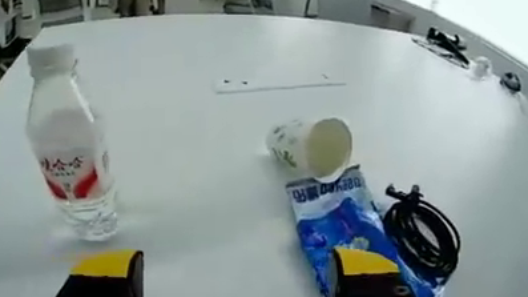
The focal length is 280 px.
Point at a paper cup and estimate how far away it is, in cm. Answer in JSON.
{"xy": [314, 148], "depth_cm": 26.8}
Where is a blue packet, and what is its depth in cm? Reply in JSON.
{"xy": [335, 212], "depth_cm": 24.1}
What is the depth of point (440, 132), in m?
0.46
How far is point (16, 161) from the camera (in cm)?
28.0
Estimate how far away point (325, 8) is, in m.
1.61
